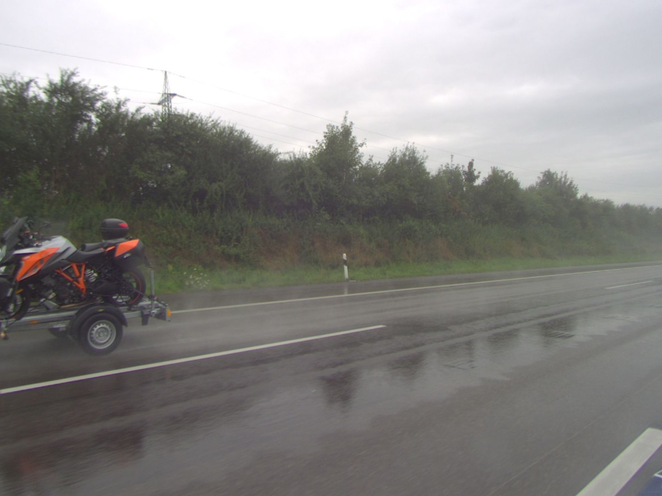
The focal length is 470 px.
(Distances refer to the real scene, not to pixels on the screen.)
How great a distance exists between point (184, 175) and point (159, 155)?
5.53ft

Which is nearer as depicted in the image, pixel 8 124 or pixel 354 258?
pixel 8 124

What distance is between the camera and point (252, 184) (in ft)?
79.1

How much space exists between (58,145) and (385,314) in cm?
1433

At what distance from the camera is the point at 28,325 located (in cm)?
591

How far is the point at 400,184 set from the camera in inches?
1311

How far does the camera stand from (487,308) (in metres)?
10.7

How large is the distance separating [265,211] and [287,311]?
16.2 meters

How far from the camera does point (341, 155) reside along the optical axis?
2833 centimetres

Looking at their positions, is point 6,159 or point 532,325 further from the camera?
point 6,159

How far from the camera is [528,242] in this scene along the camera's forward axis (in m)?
40.0

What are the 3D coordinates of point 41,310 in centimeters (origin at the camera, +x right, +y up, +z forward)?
(-370, -76, 577)

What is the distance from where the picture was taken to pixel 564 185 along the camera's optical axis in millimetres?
54581

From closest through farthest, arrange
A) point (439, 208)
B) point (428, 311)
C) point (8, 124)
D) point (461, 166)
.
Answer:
point (428, 311), point (8, 124), point (439, 208), point (461, 166)

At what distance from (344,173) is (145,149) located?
39.0 ft

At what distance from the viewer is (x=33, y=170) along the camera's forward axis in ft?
53.0

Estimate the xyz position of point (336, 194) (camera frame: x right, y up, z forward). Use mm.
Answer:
(274, 3099, 28342)

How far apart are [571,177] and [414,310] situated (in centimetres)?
5087

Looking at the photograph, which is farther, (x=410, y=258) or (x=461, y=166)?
(x=461, y=166)

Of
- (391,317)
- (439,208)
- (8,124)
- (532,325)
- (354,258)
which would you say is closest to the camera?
(532,325)

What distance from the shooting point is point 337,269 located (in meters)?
22.7

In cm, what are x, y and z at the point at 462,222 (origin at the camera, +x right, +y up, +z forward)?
(965, 186, 3602)

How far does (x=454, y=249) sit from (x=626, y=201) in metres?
45.9
